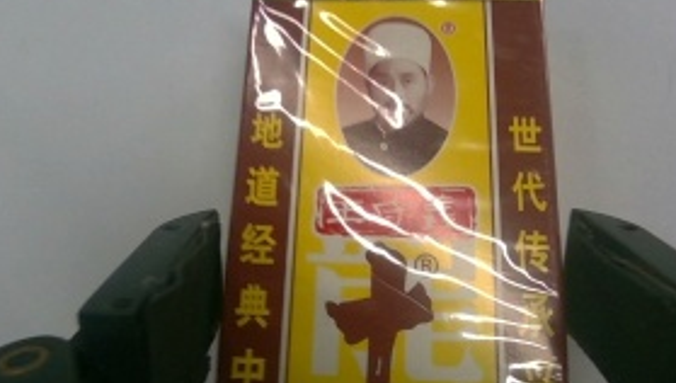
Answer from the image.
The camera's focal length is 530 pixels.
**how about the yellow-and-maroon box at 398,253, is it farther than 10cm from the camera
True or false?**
false

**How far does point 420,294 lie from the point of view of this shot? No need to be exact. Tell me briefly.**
The estimated depth of point 420,294 from the camera is 8cm.

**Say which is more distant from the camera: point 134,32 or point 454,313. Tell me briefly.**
Looking at point 134,32 and point 454,313, the one further back is point 134,32.

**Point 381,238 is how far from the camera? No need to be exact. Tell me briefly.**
Point 381,238 appears at a camera distance of 8cm.

